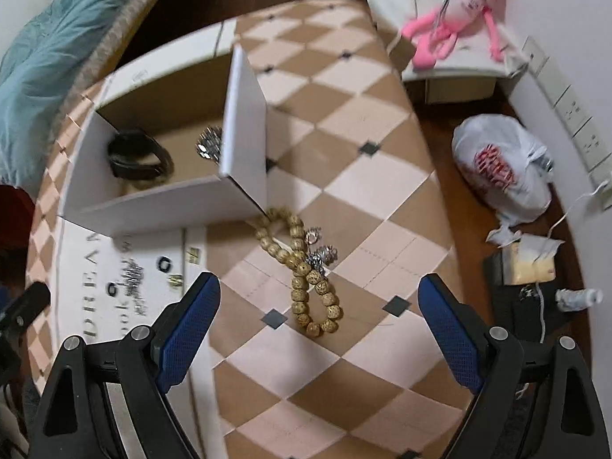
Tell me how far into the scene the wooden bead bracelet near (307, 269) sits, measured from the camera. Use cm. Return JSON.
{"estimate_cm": 17.2}
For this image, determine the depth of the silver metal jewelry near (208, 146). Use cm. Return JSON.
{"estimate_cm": 23.2}
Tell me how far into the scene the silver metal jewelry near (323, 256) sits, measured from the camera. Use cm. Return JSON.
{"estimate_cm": 18.3}
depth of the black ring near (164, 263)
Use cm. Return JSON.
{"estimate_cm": 20.2}
